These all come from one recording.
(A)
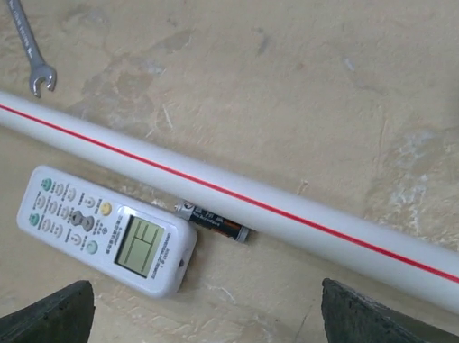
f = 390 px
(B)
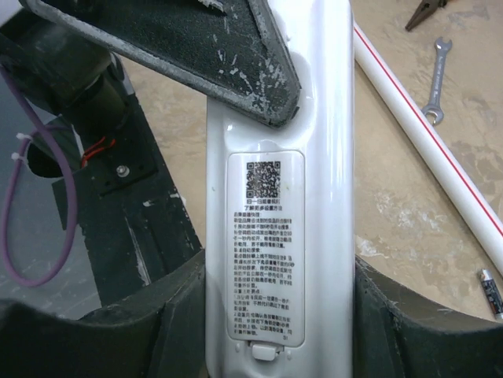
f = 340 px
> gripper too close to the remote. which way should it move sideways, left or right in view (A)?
right
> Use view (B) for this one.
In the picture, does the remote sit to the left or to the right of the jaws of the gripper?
right
